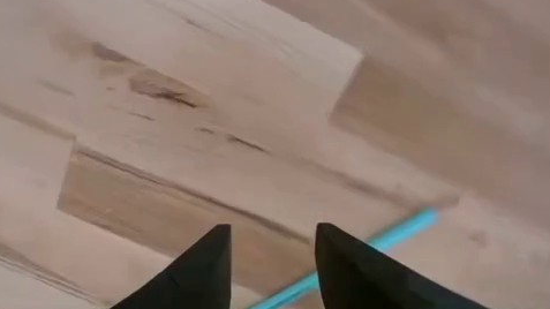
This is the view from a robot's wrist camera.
the light-blue pen located at 295,291 forward distance from tips along the gripper's axis	8.0 cm.
fingertip line-up move for the light-blue pen located at 295,291	1.9 cm right, 8.2 cm down.
